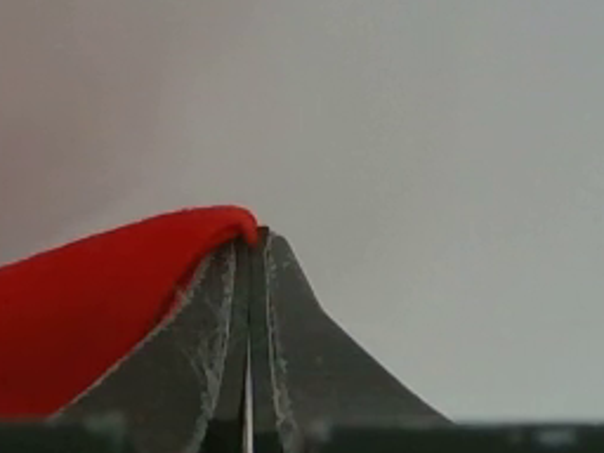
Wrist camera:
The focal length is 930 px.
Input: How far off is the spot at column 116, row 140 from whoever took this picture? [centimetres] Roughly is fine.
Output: 19 cm.
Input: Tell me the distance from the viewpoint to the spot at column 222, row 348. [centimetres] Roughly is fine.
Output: 10 cm.
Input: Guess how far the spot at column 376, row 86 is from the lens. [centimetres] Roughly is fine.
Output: 18 cm.
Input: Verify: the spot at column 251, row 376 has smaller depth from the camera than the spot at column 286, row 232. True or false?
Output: True.
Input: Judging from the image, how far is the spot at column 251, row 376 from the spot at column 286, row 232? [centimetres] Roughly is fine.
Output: 13 cm.
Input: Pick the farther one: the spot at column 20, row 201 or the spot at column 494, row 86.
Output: The spot at column 20, row 201.
